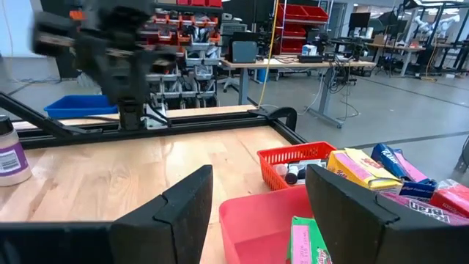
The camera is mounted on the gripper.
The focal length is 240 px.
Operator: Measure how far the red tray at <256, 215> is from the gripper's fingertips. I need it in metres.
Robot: The gap from the gripper tips to the red tray at <256, 215> is around 0.215 m.
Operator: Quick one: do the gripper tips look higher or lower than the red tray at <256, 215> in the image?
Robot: In the image, the gripper tips appear higher than the red tray at <256, 215>.
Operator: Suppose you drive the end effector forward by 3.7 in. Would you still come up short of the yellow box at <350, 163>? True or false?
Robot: true
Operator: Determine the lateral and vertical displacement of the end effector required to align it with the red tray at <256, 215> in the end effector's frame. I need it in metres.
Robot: The alignment correction needed for the red tray at <256, 215> in gripper coordinates is 0.016 m right and 0.151 m down.
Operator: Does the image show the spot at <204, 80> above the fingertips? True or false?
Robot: True.
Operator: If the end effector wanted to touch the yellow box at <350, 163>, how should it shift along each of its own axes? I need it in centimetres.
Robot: The fingertips will meet the yellow box at <350, 163> after a gripper-frame move of 12.0 cm right, 7.1 cm down and 14.3 cm forward.
